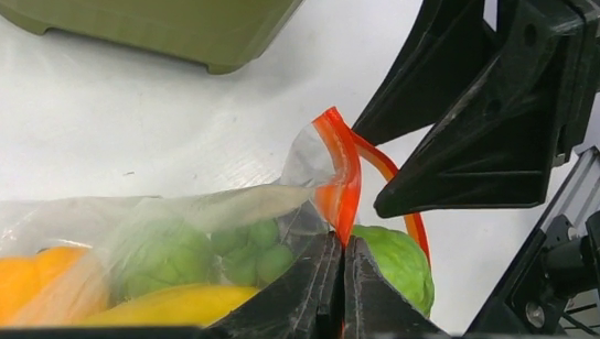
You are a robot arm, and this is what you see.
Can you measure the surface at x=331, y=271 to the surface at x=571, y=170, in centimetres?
71.3 cm

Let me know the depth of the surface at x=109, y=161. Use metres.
0.384 m

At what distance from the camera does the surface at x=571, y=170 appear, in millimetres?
693 mm

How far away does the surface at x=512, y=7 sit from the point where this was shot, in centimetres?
19.5 cm

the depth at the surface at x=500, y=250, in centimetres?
54.0 cm

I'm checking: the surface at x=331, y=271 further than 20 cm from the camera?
nope

